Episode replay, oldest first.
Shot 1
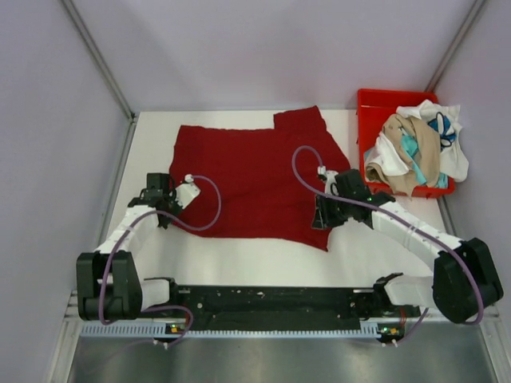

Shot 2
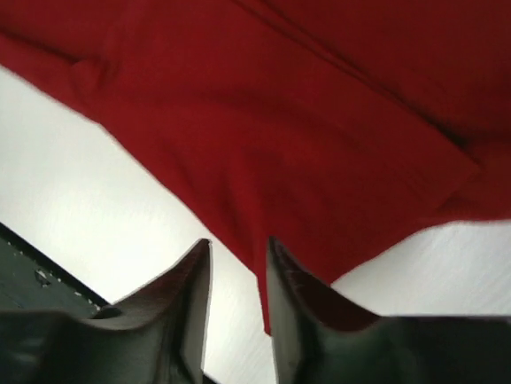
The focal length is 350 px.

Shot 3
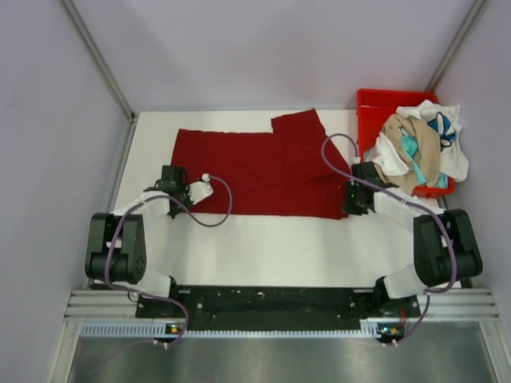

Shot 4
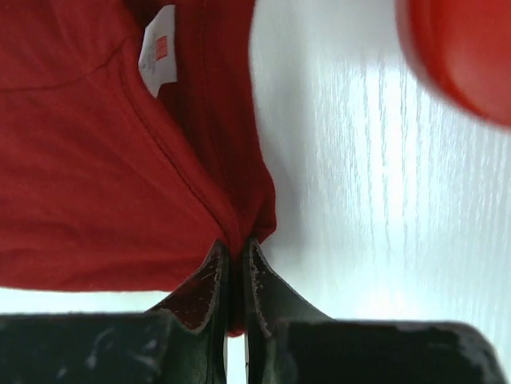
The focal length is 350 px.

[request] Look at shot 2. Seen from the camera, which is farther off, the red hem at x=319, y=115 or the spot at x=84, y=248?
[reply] the spot at x=84, y=248
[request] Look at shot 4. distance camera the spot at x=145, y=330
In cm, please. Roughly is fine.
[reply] 3 centimeters
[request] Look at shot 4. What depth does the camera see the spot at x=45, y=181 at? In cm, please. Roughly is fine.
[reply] 16 centimeters
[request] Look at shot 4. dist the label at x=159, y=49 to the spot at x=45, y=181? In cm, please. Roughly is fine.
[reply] 8 centimeters
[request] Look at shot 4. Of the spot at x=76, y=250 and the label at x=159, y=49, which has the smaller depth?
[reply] the label at x=159, y=49
